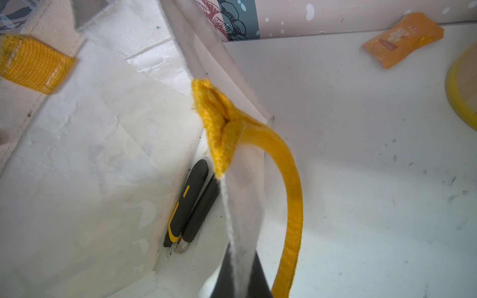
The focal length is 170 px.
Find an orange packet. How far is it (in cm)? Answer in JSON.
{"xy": [416, 31], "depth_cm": 26.8}
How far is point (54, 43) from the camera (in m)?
0.123
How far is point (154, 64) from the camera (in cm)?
14.6
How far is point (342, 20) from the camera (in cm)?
34.3
